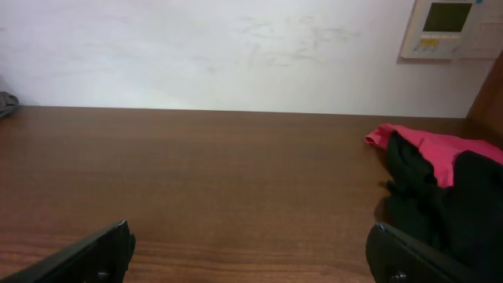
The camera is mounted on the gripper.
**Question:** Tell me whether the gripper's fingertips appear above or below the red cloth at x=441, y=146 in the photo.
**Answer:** The gripper's fingertips appear below the red cloth at x=441, y=146 in the photo.

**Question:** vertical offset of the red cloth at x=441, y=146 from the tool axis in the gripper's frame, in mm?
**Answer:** It's 104 mm down.

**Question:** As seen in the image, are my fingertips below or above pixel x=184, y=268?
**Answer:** In the image, the fingertips are above pixel x=184, y=268.

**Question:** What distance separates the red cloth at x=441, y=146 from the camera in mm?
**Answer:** I'd estimate 402 mm.

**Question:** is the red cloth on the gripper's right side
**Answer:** Yes

